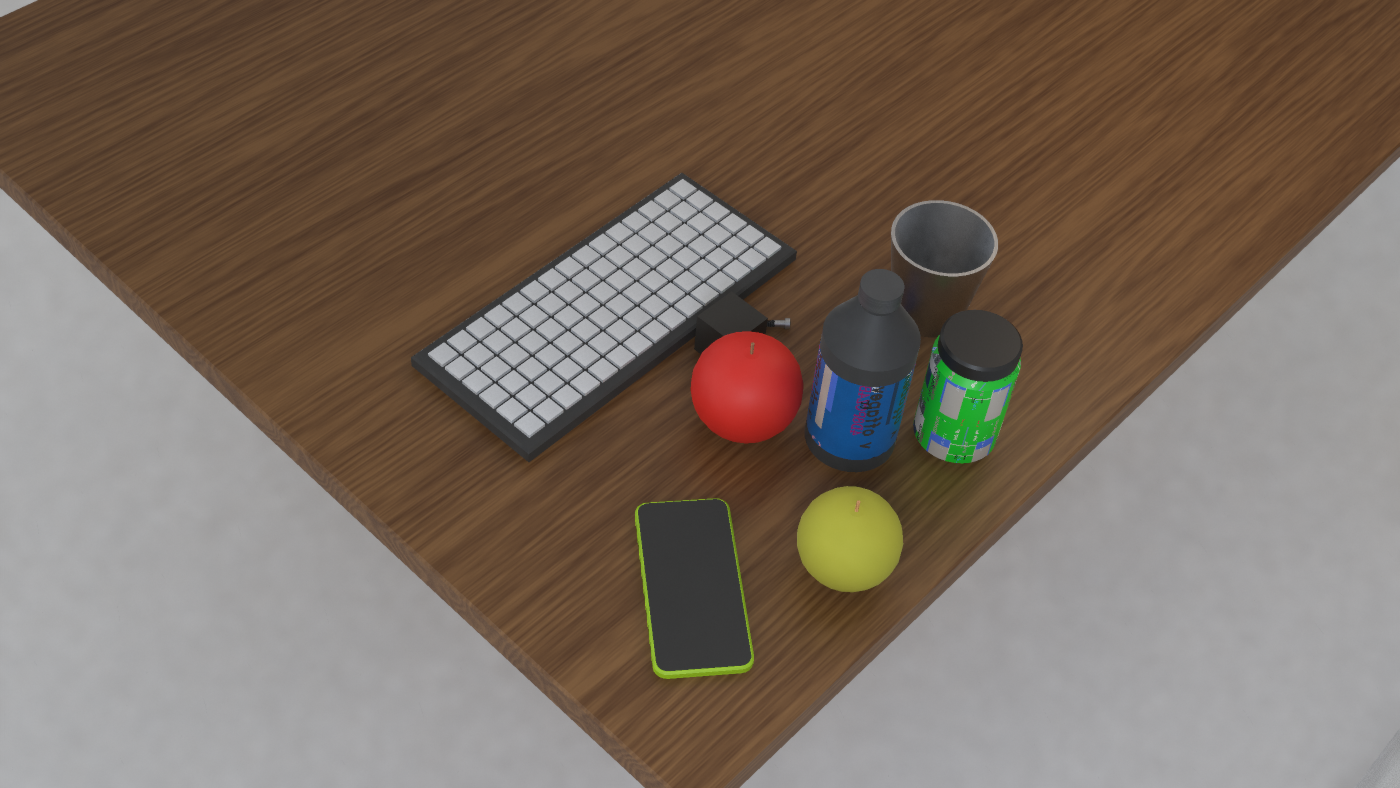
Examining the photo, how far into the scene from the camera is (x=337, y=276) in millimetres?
1299

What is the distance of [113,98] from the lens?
1417mm

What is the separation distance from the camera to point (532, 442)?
1.186 meters

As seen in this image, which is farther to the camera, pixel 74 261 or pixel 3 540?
pixel 74 261

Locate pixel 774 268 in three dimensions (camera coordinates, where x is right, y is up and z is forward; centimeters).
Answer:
(6.0, 10.2, 131.9)

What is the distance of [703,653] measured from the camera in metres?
1.089

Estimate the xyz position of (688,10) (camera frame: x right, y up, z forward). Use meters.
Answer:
(-0.011, 0.366, 1.549)

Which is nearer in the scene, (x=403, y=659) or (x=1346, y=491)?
(x=403, y=659)

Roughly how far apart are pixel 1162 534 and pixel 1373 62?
25.10 inches

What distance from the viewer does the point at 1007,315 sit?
1.318 meters

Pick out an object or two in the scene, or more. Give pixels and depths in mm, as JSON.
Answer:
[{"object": "keyboard", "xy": [600, 315], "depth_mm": 1267}, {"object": "bottle", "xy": [862, 376], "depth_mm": 1123}]

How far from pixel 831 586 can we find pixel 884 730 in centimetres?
70.7

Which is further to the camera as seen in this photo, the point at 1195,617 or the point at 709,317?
the point at 1195,617

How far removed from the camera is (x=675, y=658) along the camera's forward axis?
1085mm

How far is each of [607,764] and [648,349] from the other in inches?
25.16

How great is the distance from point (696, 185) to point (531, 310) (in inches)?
7.91

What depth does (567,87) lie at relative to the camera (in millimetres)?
1465

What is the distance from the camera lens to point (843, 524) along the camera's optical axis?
1093 millimetres
